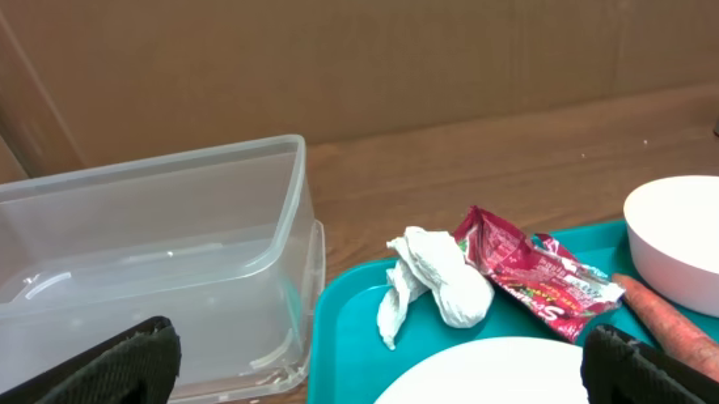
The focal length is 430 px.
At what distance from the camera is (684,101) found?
1.748 ft

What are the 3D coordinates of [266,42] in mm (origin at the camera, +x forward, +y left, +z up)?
(563, 122, 211)

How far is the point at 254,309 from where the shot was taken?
24.8 cm

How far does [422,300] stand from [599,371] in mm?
236

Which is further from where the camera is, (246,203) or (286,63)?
(286,63)

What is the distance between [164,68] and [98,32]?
0.089 m

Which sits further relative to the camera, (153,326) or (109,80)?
(109,80)

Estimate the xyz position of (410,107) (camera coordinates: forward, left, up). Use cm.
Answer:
(60.0, -7.3, 13.4)

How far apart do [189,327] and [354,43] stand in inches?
16.77

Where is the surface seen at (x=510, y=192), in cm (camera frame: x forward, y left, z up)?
(42.9, -15.5, 0.9)

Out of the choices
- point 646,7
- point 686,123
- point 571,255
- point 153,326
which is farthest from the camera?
point 646,7

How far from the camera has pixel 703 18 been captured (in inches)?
20.77

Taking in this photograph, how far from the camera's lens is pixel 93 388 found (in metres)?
0.071

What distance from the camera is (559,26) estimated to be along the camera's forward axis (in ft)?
1.765

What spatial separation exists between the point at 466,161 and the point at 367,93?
0.591 feet

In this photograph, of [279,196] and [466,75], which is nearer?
[279,196]

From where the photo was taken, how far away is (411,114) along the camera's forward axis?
0.605 m

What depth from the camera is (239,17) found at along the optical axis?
550 millimetres

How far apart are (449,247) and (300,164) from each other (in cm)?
12.8

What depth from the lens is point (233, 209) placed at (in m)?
0.415

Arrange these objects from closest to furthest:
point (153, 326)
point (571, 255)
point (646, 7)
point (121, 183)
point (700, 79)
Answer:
point (153, 326) → point (571, 255) → point (121, 183) → point (646, 7) → point (700, 79)

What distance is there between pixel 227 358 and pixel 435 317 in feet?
0.465

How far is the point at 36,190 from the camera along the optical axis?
0.403 metres
